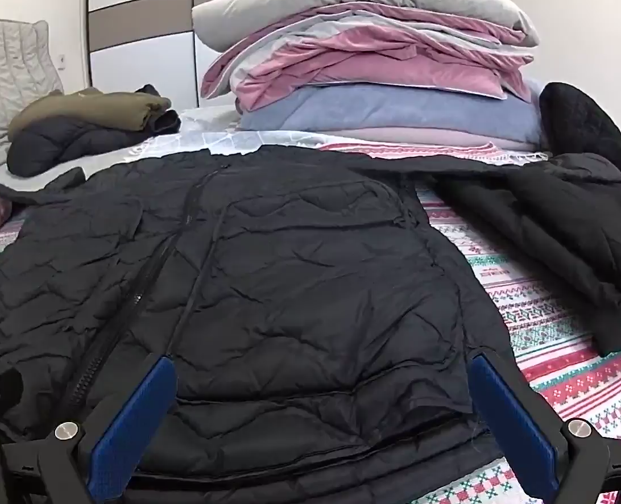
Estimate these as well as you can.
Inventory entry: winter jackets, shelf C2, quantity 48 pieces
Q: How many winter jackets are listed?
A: The entry lists 48 pieces.
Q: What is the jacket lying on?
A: It is spread out on a cloth with a colourful festive-looking pattern.
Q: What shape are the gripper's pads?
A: They are long, narrow and roughly rectangular.
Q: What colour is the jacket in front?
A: Black
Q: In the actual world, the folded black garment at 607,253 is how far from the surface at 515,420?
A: Approximately 28 cm.
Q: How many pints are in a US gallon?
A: There are 8 pints in a US gallon.
